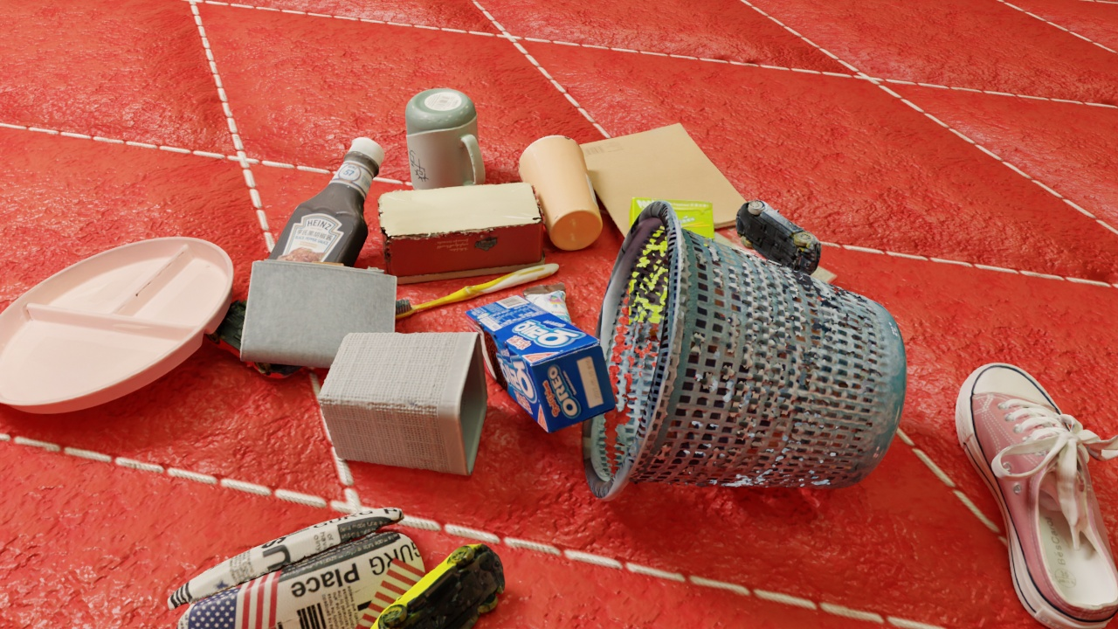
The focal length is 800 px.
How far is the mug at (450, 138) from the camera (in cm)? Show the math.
Edges: (445, 88), (445, 187)
Physical size ≈ 11.5 cm
Size in pixels = 187 − 88 = 99 px
Depth = focal length × physical size / size in pixels = 800 × 11.5 / 99 = 92.9 cm
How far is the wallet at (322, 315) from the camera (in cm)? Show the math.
Edges: (244, 315), (395, 315)
Physical size ≈ 13.6 cm
Size in pixels = 395 − 244 = 151 px
Depth = focal length × physical size / size in pixels = 800 × 13.6 / 151 = 72.1 cm
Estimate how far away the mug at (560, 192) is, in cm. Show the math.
Edges: (544, 136), (576, 250)
Physical size ≈ 13.1 cm
Size in pixels = √((576 − 544)² + (250 − 136)²) = 118 px
Depth = focal length × physical size / size in pixels = 800 × 13.1 / 118 = 88.8 cm
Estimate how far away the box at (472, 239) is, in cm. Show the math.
Edges: (383, 241), (543, 224)
Physical size ≈ 16.9 cm
Size in pixels = √((543 − 383)² + (241 − 224)²) = 161 px
Depth = focal length × physical size / size in pixels = 800 × 16.9 / 161 = 84.0 cm
